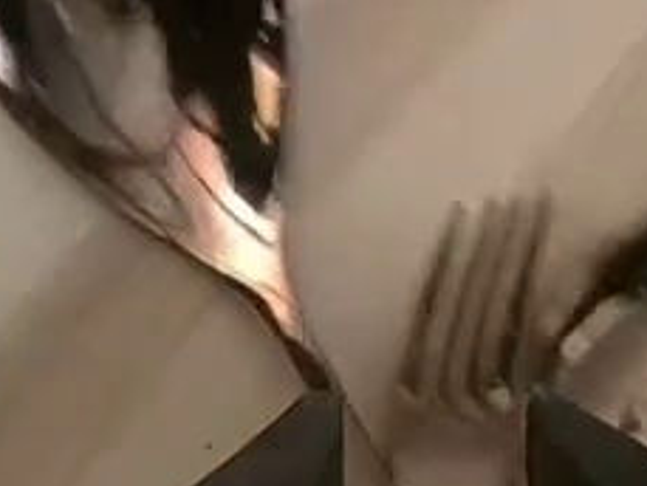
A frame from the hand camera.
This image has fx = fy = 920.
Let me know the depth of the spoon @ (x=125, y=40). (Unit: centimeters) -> I'd estimate 12.6 centimeters.
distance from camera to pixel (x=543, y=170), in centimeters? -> That's 15.8 centimeters.
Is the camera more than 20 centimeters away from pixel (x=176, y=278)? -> Nope.
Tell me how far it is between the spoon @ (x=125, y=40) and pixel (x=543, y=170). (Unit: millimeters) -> Around 74 millimeters.
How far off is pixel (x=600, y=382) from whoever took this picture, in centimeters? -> 16.1 centimeters from the camera.
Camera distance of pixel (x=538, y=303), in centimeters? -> Close to 15.8 centimeters.
